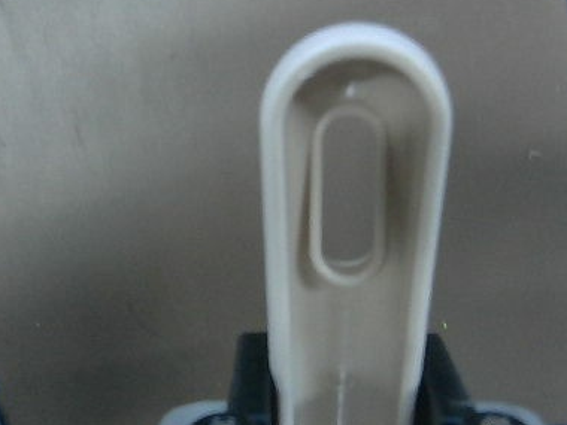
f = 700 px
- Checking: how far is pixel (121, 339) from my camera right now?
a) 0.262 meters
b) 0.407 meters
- a
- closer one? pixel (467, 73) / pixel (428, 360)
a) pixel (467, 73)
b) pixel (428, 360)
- b
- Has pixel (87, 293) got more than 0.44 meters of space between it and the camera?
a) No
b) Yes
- a
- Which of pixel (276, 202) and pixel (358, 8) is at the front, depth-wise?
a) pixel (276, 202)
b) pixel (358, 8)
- a
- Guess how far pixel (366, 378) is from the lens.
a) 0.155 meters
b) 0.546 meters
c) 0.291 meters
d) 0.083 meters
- a
